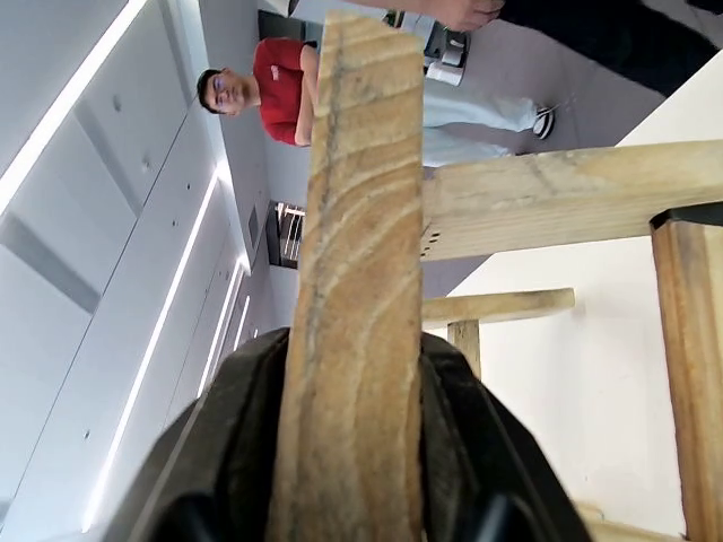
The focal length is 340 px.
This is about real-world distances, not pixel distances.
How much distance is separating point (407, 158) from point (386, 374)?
5.2 cm

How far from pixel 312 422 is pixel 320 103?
3.01 inches

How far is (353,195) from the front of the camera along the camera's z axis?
0.261 feet

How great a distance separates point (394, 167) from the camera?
0.269 ft

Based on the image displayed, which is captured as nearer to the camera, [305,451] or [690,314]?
[305,451]

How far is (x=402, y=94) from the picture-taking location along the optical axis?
0.292 feet

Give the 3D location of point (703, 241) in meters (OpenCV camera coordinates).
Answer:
(0.114, -0.019, 0.112)

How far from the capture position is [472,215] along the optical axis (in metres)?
0.10

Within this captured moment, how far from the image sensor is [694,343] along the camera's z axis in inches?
4.50

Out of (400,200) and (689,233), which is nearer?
(400,200)

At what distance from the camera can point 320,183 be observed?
8.1cm

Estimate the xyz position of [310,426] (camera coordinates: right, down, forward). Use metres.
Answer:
(-0.009, 0.024, 0.064)

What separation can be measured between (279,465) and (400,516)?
0.02 meters

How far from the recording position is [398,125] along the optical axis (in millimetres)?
86

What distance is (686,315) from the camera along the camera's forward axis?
11.1 centimetres

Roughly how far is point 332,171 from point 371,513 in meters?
0.07

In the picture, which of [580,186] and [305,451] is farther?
[580,186]

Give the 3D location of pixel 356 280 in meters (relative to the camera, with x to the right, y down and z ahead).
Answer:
(0.000, -0.004, 0.073)

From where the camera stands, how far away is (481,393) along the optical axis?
0.06 meters

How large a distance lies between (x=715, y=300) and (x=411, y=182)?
0.366ft
